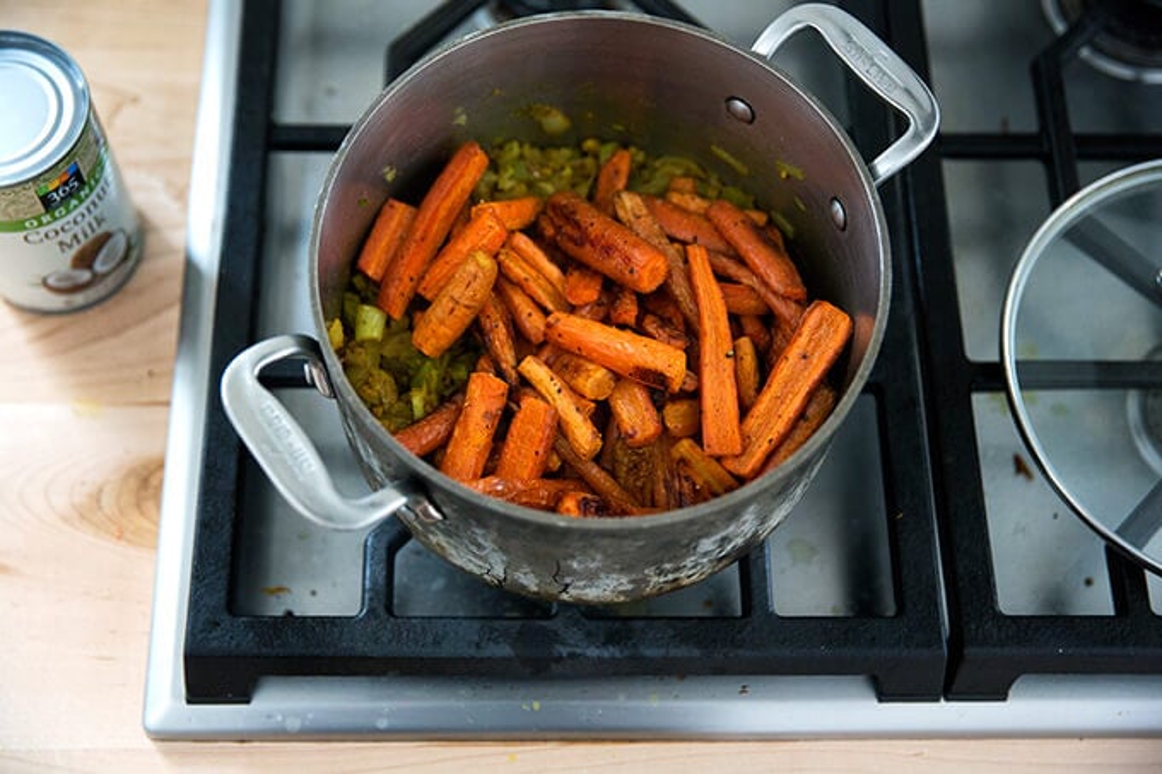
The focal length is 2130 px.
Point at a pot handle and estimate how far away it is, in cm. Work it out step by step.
Pixel: (294, 441)
Opposite edges: (238, 356), (359, 528)
Size in the image = √((359 - 238)² + (528 - 356)²) = 210 px
Actual size ≈ 8.6 cm
Distance from the camera = focal length · actual size / size in the image = 2130 · 8.6 / 210 = 87.2 cm
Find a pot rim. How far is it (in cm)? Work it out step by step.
Pixel: (646, 518)
Opposite edges: (308, 272), (887, 308)
Size in the image = √((887 - 308)² + (308 - 272)²) = 580 px
Actual size ≈ 23.7 cm
Distance from the camera = focal length · actual size / size in the image = 2130 · 23.7 / 580 = 87.0 cm
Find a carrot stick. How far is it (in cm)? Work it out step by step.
Pixel: (715, 359)
Opposite edges: (699, 245), (725, 453)
Size in the image = √((725 - 699)² + (453 - 245)²) = 210 px
Actual size ≈ 9.8 cm
Distance from the camera = focal length · actual size / size in the image = 2130 · 9.8 / 210 = 99.4 cm
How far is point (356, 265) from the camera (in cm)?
103.6
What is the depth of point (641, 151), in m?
1.095
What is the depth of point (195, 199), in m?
1.111
